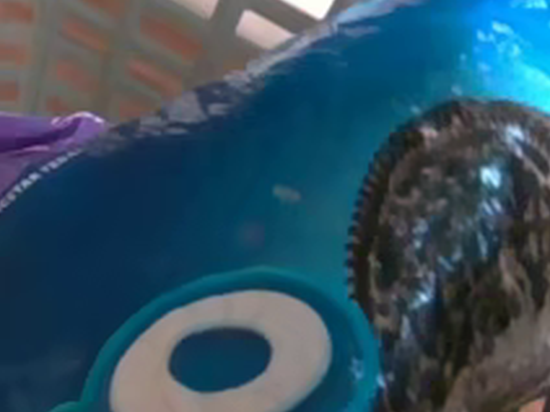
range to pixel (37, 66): 34cm
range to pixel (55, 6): 31cm
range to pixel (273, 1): 28cm
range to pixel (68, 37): 32cm
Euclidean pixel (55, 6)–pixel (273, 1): 9cm
